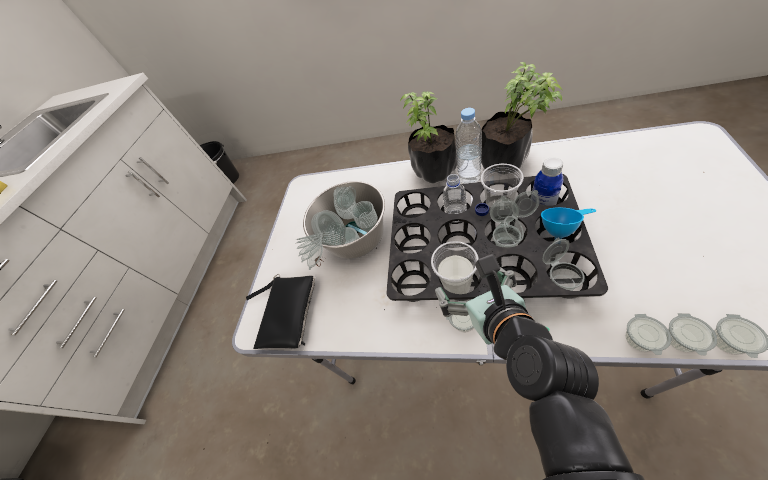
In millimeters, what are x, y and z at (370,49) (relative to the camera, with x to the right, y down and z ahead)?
(-79, -1110, 1770)

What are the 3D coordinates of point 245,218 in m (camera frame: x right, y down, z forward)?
(-0.950, -0.147, 2.083)

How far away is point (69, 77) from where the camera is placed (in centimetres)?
170.3

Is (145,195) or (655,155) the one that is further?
(145,195)

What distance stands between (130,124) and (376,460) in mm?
1822

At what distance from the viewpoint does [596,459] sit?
0.850 feet

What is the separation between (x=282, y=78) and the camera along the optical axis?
1955 mm

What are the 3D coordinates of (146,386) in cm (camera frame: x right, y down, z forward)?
(-116.4, 71.8, 148.9)

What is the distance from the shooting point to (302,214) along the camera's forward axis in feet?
3.057

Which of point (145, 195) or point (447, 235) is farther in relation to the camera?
point (145, 195)

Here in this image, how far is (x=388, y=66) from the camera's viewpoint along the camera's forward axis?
6.035 feet

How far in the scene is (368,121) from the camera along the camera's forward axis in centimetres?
216.0

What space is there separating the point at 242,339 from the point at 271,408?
772 millimetres

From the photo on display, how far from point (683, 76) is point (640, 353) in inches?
82.94

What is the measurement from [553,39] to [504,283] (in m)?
1.793

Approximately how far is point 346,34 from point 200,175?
1180 mm

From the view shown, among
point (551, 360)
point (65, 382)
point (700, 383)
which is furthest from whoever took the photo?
point (65, 382)

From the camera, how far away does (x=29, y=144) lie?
4.690 ft

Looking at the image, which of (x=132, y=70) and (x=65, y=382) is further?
(x=132, y=70)

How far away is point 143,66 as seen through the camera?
1.966 meters

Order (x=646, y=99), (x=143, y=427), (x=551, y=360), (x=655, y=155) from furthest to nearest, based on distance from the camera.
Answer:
(x=646, y=99), (x=143, y=427), (x=655, y=155), (x=551, y=360)

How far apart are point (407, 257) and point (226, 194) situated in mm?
1744

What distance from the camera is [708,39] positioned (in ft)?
5.228
